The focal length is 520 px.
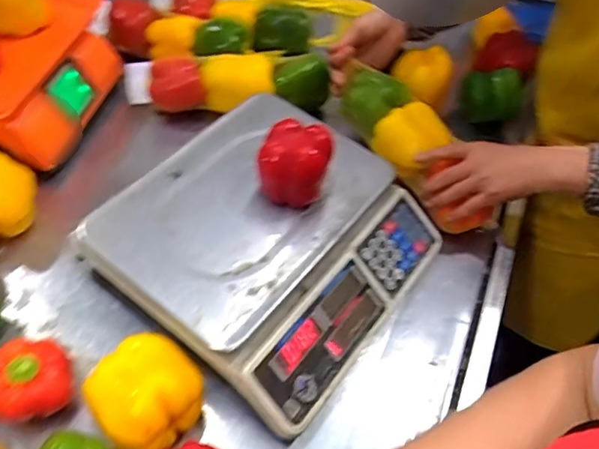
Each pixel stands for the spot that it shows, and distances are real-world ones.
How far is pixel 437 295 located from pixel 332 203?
0.195 m

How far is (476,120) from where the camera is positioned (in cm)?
87.3

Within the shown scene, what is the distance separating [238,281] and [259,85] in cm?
33.4

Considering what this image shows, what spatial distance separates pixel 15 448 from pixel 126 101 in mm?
485

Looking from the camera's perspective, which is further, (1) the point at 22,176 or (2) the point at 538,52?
(2) the point at 538,52

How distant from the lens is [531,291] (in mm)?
1003

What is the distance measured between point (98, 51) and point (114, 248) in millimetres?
346

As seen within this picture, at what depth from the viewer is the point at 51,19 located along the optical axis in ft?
2.296

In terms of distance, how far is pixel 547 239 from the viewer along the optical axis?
2.961ft

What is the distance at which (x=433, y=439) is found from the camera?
0.377 metres

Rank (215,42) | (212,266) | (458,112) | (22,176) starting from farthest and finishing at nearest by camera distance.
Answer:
(458,112) > (215,42) > (22,176) > (212,266)

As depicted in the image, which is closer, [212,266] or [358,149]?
[212,266]

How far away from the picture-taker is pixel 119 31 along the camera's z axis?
0.795m

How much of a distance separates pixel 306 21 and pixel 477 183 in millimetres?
372

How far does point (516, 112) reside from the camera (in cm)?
81.2

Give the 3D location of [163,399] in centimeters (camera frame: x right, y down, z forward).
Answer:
(-12.2, 15.7, 46.8)

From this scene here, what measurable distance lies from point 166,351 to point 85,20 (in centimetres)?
52.0

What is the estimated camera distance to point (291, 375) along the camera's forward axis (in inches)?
20.74

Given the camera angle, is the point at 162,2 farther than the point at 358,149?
Yes

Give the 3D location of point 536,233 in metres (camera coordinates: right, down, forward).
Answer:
(0.401, 0.015, 0.911)

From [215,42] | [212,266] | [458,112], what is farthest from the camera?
[458,112]

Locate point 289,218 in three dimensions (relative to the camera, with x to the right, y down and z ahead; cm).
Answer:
(-1.1, -0.7, 59.0)

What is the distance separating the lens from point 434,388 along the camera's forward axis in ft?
1.967
